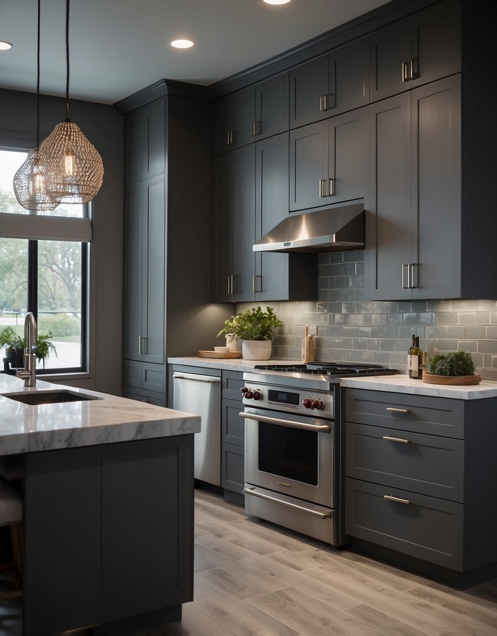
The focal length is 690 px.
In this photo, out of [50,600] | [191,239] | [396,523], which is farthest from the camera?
[191,239]

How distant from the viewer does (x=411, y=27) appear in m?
3.74

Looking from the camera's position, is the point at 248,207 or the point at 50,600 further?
the point at 248,207

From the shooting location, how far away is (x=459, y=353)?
11.4ft

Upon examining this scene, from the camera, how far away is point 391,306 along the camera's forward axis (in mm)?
4254

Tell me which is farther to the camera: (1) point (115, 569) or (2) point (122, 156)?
(2) point (122, 156)

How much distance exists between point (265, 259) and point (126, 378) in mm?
1787

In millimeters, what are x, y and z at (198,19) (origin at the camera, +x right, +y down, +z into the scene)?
(-299, -1778, 4082)

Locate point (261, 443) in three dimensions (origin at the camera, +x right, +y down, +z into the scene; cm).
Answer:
(8, 77, 424)

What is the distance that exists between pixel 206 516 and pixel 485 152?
2705 millimetres

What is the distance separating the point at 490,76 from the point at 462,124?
0.36m

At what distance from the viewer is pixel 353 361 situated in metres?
4.54

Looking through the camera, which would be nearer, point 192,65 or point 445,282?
point 445,282

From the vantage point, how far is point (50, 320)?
570 cm

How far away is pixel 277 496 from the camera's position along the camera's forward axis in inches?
161

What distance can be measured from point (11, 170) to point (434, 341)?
3.59m

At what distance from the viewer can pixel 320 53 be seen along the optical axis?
4.36 meters

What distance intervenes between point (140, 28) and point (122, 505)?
2989 mm

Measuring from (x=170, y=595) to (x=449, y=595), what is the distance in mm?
1300

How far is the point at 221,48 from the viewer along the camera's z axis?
14.9ft

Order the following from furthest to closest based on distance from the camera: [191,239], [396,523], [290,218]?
1. [191,239]
2. [290,218]
3. [396,523]

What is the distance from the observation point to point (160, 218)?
5355 millimetres

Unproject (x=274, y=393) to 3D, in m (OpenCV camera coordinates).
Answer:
(0.16, 0.45, 4.12)
